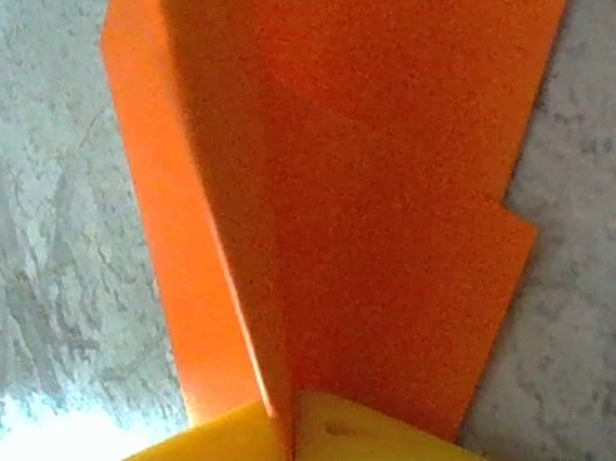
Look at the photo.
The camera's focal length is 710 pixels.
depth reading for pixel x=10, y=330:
180mm
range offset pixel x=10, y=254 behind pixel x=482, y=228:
97mm
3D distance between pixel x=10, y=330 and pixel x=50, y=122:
56mm
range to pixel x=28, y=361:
173mm
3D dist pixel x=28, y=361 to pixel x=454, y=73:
133mm
